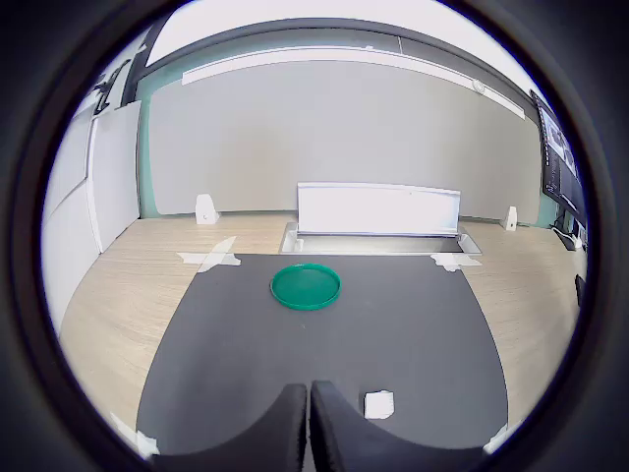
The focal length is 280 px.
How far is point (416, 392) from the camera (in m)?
0.199
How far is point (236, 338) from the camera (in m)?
0.268
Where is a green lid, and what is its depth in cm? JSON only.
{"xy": [306, 284], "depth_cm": 35.0}
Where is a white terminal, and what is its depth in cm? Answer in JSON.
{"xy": [378, 402], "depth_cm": 18.9}
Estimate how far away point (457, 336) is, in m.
0.254
